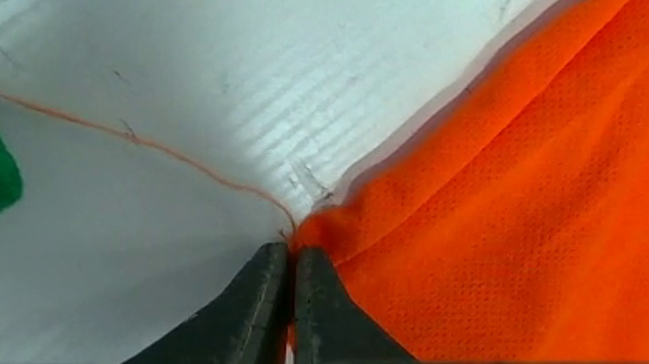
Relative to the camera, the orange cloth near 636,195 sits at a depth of 17.1 cm.
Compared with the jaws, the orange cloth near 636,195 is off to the right.
